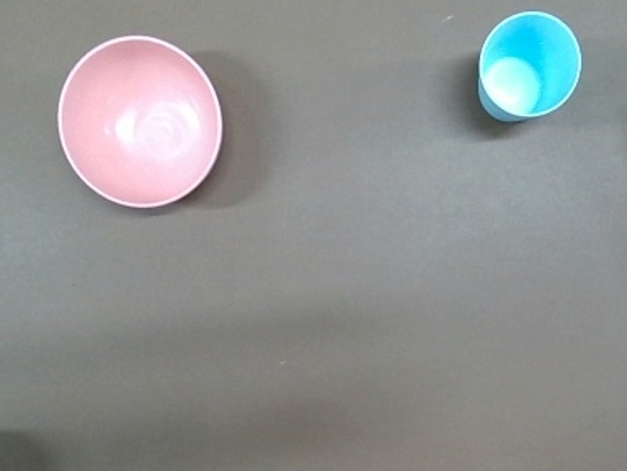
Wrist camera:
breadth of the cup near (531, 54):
8.6cm
